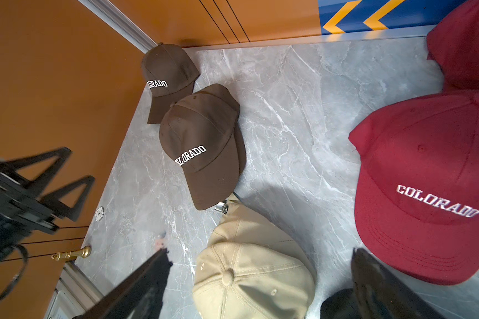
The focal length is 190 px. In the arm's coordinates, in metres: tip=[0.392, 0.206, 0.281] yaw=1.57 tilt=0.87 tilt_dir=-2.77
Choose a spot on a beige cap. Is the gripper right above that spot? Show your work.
Beige cap: pixel (253, 281)
Going straight down, the gripper lands at: (320, 232)
Offset right in the picture ≈ -0.072 m
Offset up in the picture ≈ -0.050 m
Picture right, in the arm's axes = (cos(yaw), sin(yaw)) = (cos(1.57), sin(1.57)) = (0.001, 1.000)
Picture up, in the arm's axes = (-sin(yaw), cos(yaw)) = (-1.000, 0.001)
Move = offset right × picture right + offset up × picture up = -0.072 × (0.001, 1.000) + (-0.050) × (-1.000, 0.001) = (0.050, -0.072) m
Target = tip + move = (0.392, 0.206) + (0.050, -0.072) = (0.442, 0.134) m
Distance to move = √(0.050² + (-0.072)²) = 0.088 m
Lined up (within 0.02 m)? 0.088 ≥ 0.02, so no
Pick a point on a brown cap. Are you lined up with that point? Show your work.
Brown cap: pixel (200, 134)
Going straight down, the gripper lands at: (320, 232)
Offset right in the picture ≈ -0.207 m
Offset up in the picture ≈ 0.171 m
Picture right, in the arm's axes = (cos(yaw), sin(yaw)) = (cos(1.57), sin(1.57)) = (0.001, 1.000)
Picture up, in the arm's axes = (-sin(yaw), cos(yaw)) = (-1.000, 0.001)
Move = offset right × picture right + offset up × picture up = -0.207 × (0.001, 1.000) + 0.171 × (-1.000, 0.001) = (-0.171, -0.207) m
Target = tip + move = (0.392, 0.206) + (-0.171, -0.207) = (0.221, -0.001) m
Distance to move = √((-0.171)² + (-0.207)²) = 0.268 m
Lined up (within 0.02 m)? 0.268 ≥ 0.02, so no
